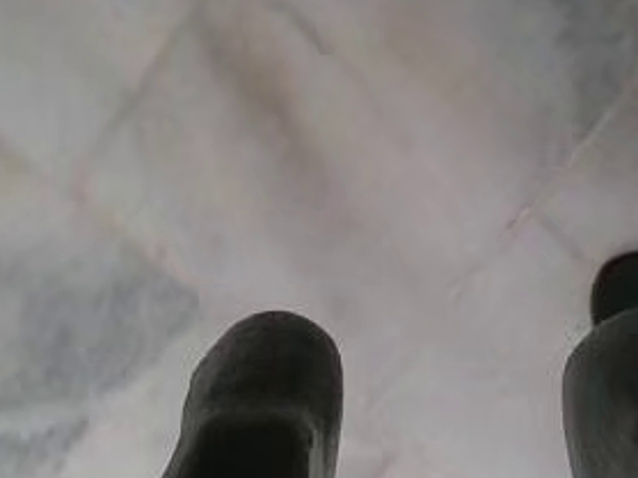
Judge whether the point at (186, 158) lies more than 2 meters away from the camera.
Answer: no
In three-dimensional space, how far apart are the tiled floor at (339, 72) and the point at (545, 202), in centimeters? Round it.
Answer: roughly 16 centimeters
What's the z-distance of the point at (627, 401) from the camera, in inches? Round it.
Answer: roughly 3 inches
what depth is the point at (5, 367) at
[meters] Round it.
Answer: roughly 0.69 meters
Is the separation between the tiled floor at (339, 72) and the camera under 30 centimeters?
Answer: no
